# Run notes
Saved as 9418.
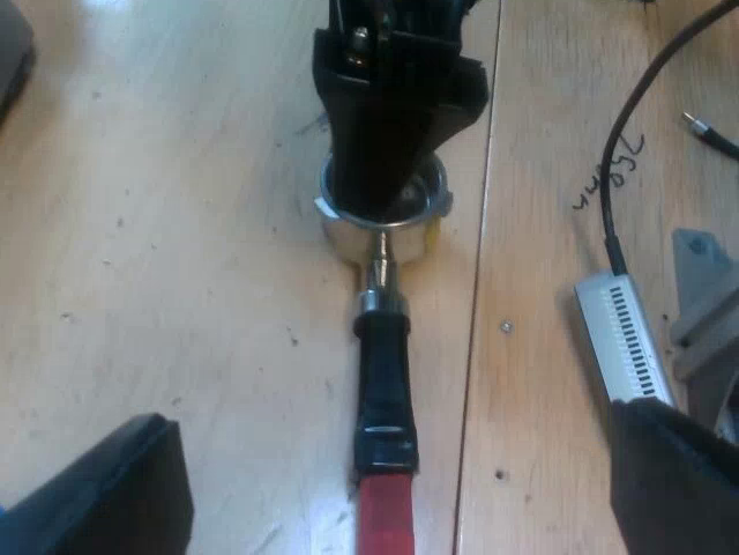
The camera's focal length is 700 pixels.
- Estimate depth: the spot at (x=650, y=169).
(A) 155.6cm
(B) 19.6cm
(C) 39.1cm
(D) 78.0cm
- (C) 39.1cm
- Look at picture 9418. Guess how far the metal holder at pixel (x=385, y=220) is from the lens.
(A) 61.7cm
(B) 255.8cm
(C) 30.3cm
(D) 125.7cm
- (C) 30.3cm
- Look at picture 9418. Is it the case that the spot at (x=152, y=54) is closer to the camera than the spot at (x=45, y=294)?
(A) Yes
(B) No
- (B) No
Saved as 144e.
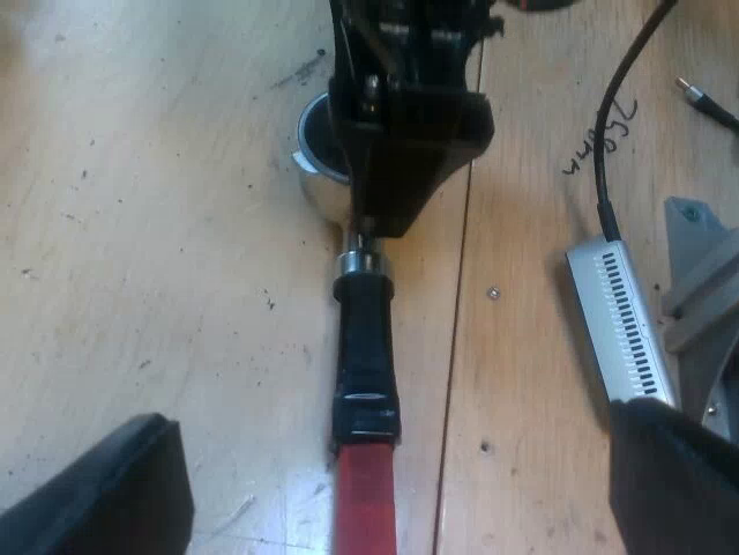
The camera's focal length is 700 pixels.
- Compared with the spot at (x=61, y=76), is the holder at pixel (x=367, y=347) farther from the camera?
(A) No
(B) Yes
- (A) No
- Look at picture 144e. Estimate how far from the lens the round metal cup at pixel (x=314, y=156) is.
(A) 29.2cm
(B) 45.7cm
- (A) 29.2cm
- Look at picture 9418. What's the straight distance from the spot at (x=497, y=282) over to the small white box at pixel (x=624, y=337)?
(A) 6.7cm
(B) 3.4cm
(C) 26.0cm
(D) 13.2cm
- (A) 6.7cm
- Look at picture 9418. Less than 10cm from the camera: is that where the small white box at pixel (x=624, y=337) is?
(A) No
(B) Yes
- (A) No
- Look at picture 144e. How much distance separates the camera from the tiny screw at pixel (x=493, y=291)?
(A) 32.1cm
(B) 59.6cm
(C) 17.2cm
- (A) 32.1cm
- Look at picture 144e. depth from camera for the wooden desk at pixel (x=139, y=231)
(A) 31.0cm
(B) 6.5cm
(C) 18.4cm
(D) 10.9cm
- (A) 31.0cm
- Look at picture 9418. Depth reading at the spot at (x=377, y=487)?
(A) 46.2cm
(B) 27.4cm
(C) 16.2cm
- (B) 27.4cm
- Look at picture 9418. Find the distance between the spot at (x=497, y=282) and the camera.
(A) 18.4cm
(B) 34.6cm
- (B) 34.6cm
